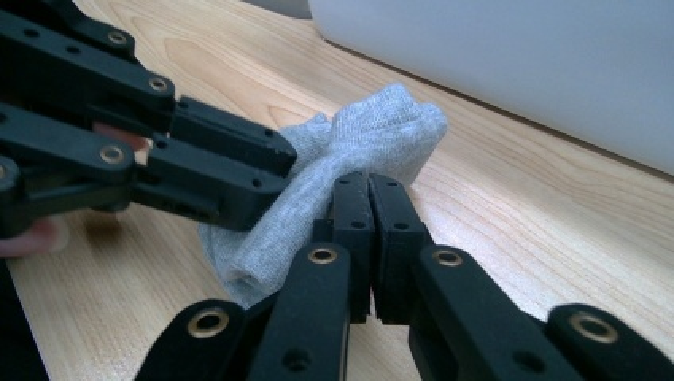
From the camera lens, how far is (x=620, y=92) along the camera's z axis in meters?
0.128

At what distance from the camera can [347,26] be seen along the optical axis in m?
0.204

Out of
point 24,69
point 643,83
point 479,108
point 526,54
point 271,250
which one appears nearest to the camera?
point 271,250

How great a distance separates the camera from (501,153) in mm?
158

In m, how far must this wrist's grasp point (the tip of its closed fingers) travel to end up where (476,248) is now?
0.051

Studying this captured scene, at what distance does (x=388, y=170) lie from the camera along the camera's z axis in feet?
0.329

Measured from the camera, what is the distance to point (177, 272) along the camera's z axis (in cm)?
13.9

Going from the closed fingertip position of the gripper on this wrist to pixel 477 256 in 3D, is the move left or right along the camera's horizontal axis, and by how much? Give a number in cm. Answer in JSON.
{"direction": "right", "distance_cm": 4.4}

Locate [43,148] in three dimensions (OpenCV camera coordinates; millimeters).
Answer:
(-65, -9, 77)

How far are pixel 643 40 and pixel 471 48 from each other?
61mm

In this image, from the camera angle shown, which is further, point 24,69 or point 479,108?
point 479,108

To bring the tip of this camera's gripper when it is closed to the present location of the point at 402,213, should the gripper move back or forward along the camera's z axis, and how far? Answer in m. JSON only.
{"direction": "back", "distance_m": 0.036}

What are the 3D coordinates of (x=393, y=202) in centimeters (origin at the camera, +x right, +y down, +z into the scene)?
(1.3, 0.3, 8.0)

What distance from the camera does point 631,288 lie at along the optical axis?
0.117 meters

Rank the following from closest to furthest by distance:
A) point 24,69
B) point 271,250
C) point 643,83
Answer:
point 271,250 → point 24,69 → point 643,83

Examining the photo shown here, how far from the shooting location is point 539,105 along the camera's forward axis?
0.154m

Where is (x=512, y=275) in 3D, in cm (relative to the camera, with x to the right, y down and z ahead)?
(6.3, 3.1, 12.4)

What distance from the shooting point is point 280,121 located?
0.615 feet

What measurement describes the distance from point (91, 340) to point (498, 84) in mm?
200

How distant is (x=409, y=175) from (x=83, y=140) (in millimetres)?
91

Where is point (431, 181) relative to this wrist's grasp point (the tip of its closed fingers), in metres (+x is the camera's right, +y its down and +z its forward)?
(0.033, -0.010, 0.040)

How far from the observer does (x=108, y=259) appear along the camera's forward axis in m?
0.146

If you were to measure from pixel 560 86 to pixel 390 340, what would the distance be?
12.3 centimetres

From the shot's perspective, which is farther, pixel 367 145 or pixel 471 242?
pixel 471 242

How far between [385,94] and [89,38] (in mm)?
94

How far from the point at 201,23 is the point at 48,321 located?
227 mm
